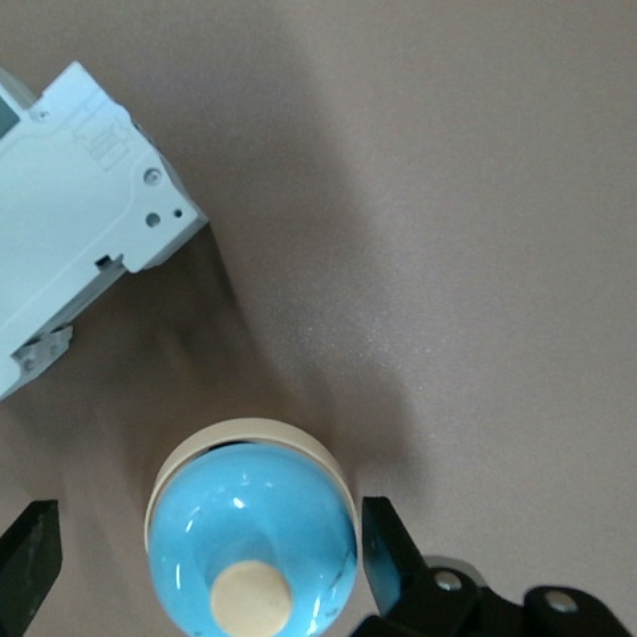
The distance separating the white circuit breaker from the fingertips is 108 mm.
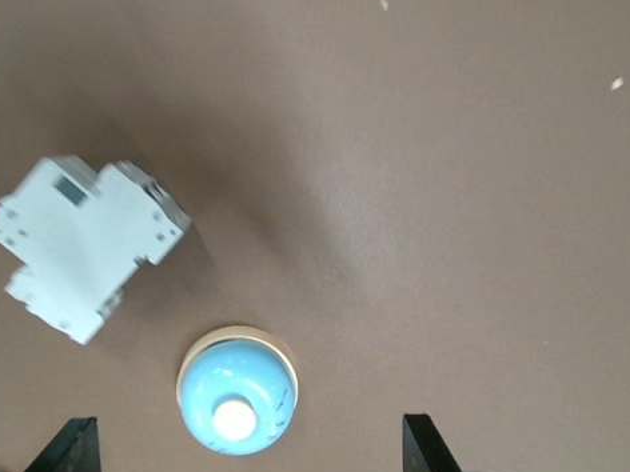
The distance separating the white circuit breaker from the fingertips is 120 mm.
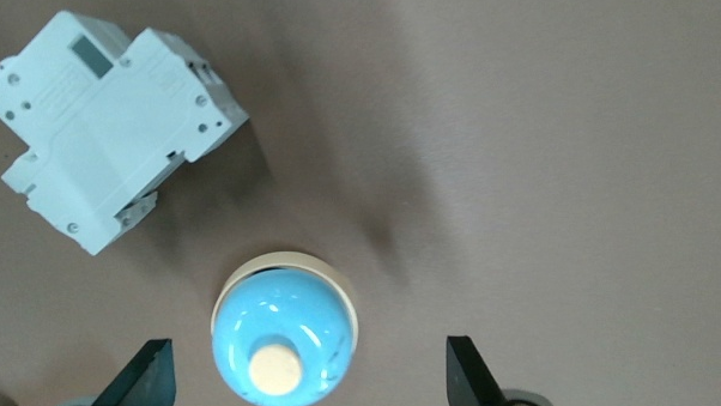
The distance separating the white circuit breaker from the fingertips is 107 mm.
